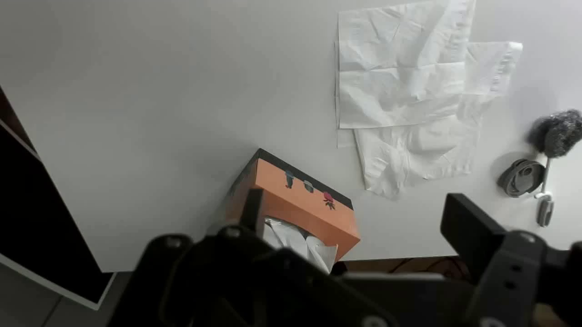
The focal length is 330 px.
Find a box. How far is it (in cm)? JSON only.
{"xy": [302, 201], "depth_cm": 60.2}
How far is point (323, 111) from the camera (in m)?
0.620
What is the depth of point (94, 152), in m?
0.656
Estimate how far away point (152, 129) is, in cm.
63.0
